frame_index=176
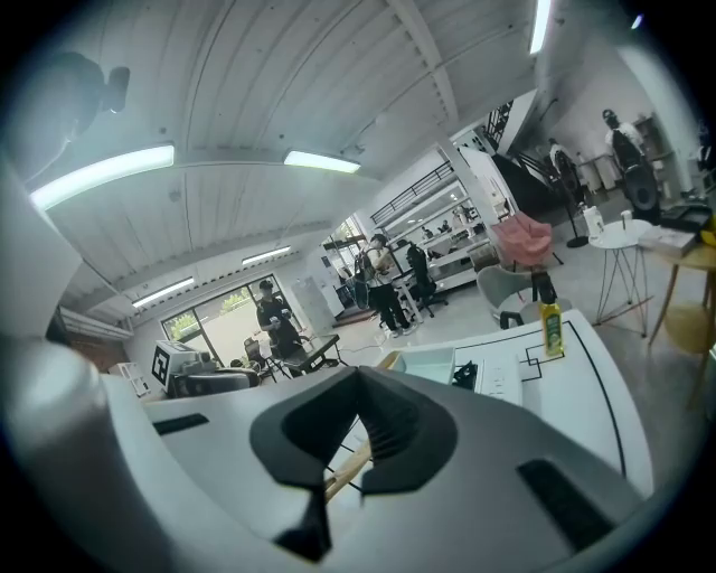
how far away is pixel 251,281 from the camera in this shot It's 4.21 meters away.
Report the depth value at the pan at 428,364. Somewhere near 0.38 meters.
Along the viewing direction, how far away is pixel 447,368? I'd say 0.33 meters.
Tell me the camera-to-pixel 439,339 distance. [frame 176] Somewhere near 1.82 meters.
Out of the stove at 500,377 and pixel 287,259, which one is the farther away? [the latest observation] The more distant is pixel 287,259.
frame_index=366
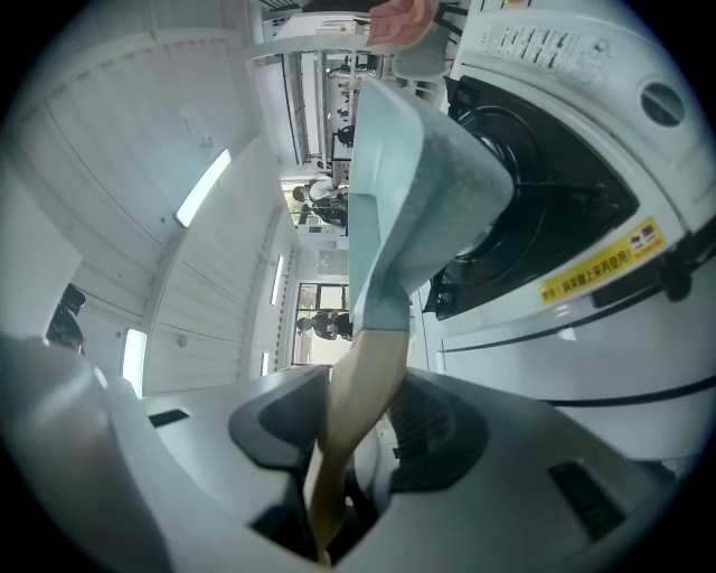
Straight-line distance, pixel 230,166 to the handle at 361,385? 3.22 meters or so.
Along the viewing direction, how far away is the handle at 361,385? Its depth is about 0.07 meters.
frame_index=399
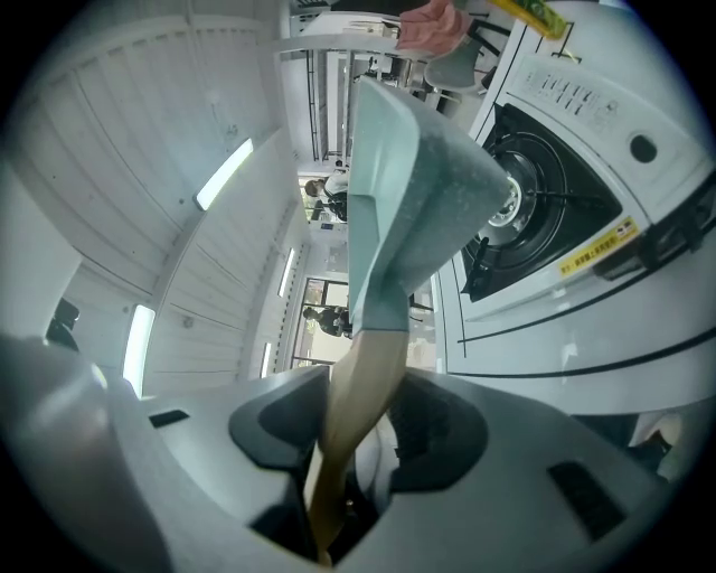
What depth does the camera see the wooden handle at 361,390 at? I'd say 0.07 meters.
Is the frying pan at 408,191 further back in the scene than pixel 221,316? no
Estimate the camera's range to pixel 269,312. Its depth is about 3.48 meters.
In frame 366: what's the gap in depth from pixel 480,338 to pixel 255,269 About 2.89 meters further away.
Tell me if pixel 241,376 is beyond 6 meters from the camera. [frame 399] no
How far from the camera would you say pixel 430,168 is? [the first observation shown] Roughly 6.25 meters from the viewpoint.
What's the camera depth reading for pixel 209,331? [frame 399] 1.78 meters, roughly.
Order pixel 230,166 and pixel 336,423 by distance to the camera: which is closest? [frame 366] I'd say pixel 336,423.
